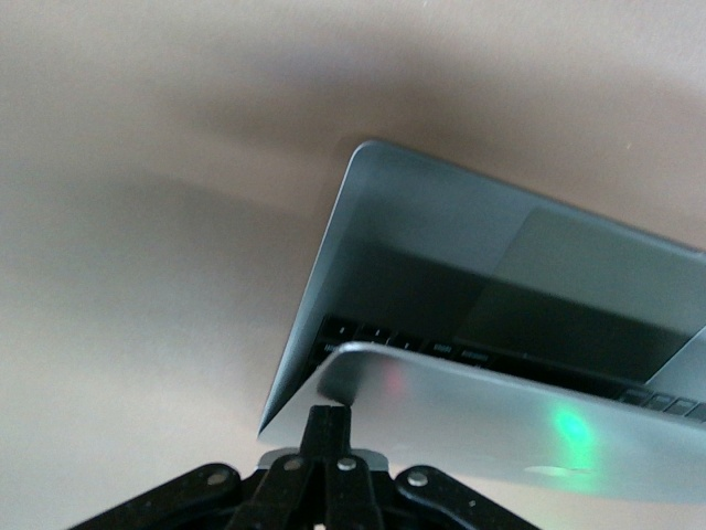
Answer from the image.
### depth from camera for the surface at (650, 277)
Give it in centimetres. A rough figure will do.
22

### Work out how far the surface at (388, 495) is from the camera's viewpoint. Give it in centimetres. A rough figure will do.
11

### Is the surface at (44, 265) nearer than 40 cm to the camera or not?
Yes

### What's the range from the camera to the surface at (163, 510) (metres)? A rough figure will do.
0.10

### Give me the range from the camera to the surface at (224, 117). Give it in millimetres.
167

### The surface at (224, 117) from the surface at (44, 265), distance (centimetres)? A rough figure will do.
12

